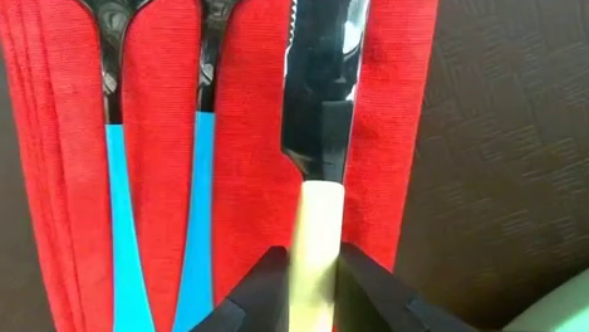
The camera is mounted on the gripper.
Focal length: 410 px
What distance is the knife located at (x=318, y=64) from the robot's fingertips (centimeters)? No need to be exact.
approx. 5cm

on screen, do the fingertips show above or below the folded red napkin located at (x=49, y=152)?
below

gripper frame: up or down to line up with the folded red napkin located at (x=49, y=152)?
up

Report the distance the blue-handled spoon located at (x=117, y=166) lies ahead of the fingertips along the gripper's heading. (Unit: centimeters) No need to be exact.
approx. 2cm

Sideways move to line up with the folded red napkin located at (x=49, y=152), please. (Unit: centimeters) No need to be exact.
left by 8cm

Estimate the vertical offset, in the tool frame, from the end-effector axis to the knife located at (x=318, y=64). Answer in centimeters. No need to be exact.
up by 5cm

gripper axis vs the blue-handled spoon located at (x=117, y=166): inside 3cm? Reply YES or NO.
NO

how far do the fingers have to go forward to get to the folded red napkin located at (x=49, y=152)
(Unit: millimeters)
approx. 26mm

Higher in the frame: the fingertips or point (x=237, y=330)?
the fingertips

